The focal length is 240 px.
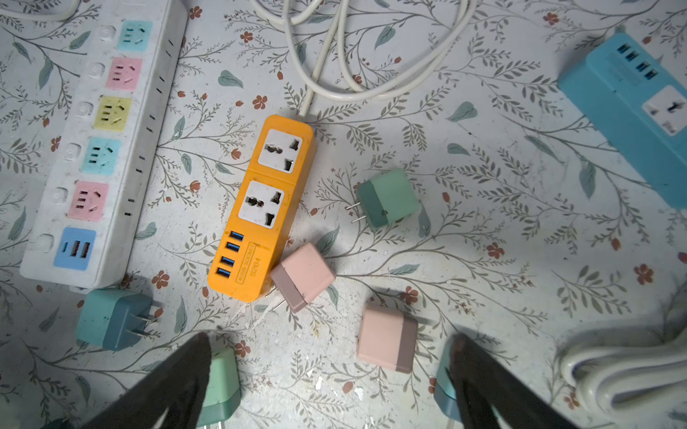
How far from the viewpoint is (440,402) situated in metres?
0.20

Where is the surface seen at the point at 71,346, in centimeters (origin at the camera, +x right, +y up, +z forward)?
(-25.7, -12.5, 23.7)

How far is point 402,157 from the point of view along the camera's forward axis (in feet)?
0.82

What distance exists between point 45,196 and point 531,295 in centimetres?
46.6

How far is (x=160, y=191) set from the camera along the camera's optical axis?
0.847 feet

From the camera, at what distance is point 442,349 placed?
0.22m

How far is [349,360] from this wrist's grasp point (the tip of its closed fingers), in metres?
0.15

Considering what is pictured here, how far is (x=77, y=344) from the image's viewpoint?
0.24 meters

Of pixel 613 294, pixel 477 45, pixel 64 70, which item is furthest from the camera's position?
pixel 64 70

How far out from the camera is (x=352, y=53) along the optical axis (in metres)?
0.27

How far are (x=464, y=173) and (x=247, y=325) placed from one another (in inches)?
10.05

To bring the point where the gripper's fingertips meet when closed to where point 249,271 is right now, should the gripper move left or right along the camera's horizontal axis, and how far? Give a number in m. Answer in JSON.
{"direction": "left", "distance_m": 0.072}

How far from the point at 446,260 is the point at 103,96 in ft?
1.23

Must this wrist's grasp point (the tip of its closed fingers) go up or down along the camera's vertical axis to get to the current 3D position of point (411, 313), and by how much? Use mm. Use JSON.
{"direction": "down", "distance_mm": 39}

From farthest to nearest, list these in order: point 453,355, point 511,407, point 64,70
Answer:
1. point 64,70
2. point 453,355
3. point 511,407

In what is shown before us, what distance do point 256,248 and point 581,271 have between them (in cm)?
29.7

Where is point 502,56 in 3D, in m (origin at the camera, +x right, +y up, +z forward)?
(0.185, 0.156, 0.261)

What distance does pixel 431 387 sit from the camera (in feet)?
0.70

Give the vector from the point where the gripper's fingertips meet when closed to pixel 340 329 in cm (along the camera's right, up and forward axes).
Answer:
(0.7, -5.3, 13.1)

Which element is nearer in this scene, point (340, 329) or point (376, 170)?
point (340, 329)

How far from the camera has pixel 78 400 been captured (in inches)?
8.99

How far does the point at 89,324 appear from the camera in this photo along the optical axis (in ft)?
0.70

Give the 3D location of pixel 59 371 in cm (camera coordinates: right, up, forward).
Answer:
(-26.5, -14.7, 23.4)

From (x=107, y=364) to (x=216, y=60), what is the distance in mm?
317

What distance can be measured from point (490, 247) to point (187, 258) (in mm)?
299

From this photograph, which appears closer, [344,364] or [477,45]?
[344,364]

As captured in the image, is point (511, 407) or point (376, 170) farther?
point (376, 170)
